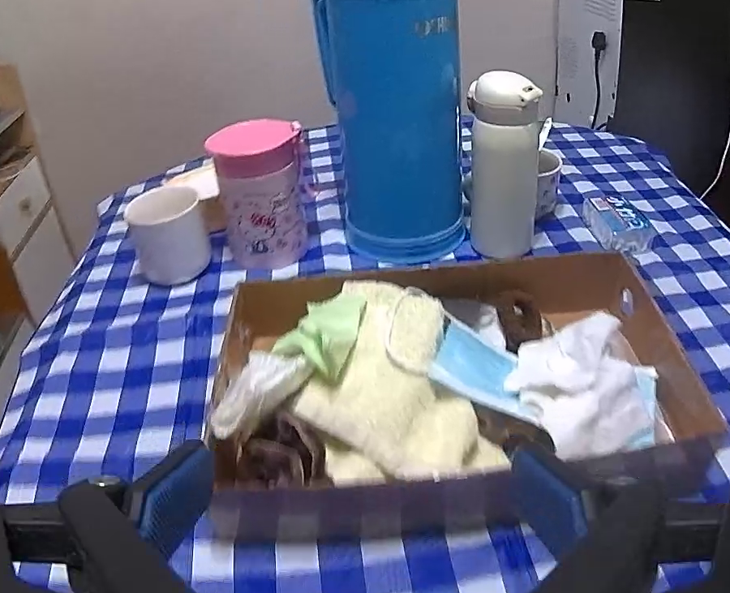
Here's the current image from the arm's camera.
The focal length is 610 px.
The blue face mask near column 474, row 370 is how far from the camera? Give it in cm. 42.3 cm.
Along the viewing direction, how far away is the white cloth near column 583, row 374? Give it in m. 0.410 m.
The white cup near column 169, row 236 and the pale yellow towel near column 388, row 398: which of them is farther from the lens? The white cup.
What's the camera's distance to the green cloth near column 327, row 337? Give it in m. 0.418 m.
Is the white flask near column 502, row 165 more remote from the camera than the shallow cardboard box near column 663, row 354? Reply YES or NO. YES.
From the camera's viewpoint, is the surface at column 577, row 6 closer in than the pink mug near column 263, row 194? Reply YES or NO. NO.
